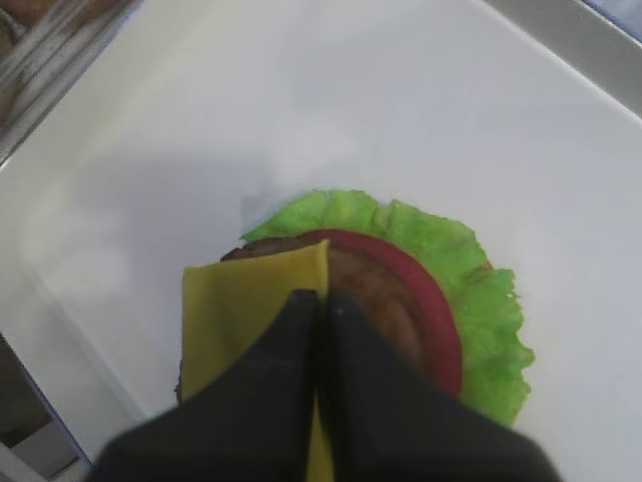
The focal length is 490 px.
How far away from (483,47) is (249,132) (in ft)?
0.34

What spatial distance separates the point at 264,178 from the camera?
0.22 m

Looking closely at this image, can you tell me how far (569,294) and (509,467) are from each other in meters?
0.15

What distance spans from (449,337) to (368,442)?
0.11 m

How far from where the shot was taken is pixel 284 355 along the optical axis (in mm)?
84

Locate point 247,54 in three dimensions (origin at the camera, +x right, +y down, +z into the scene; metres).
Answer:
(-0.035, -0.079, 0.227)

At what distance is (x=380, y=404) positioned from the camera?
68mm

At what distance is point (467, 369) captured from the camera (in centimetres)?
16.3

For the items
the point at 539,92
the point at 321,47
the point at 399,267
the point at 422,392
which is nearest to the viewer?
the point at 422,392

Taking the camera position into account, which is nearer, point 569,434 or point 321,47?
point 569,434

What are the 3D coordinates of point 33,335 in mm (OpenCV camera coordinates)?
(-128, 49, 218)

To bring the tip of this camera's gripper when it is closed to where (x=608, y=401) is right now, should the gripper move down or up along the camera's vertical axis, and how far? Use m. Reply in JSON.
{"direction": "down", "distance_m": 0.036}

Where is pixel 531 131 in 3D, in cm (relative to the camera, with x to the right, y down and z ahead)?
(8.0, -3.7, 19.1)

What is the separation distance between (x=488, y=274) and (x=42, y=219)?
20.9cm

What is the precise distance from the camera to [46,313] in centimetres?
23.0

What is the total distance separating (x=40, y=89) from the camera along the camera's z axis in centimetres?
25.2

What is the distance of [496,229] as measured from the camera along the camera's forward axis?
0.19 meters

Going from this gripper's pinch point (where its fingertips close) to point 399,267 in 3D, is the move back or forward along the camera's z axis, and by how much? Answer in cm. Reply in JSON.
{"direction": "forward", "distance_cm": 4.2}

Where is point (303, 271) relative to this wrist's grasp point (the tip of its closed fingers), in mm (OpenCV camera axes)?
(-5, -13, 5)

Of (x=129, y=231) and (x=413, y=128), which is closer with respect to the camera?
(x=413, y=128)

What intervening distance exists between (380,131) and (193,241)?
0.10 metres

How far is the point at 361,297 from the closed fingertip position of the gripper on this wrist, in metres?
0.03

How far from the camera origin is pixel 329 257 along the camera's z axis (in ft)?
0.53

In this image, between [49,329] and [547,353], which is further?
[49,329]

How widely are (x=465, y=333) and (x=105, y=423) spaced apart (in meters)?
0.15

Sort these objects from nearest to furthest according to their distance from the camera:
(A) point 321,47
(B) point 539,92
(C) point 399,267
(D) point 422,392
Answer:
(D) point 422,392, (C) point 399,267, (B) point 539,92, (A) point 321,47

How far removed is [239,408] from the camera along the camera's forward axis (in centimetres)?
6.6
